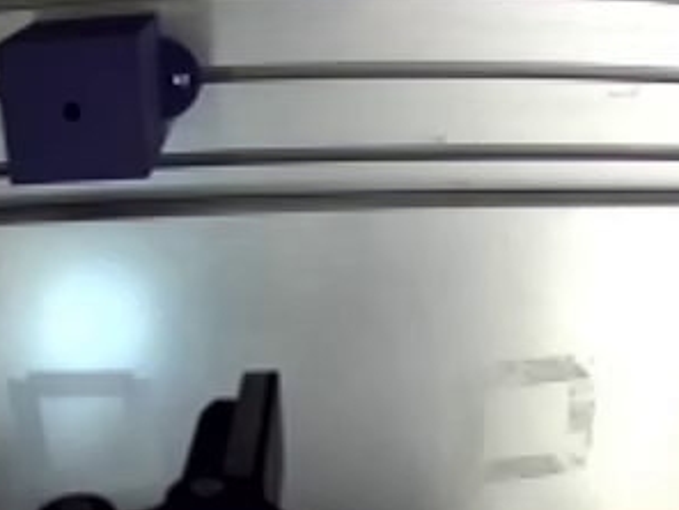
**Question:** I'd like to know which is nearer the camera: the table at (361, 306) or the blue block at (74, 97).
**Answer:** blue block

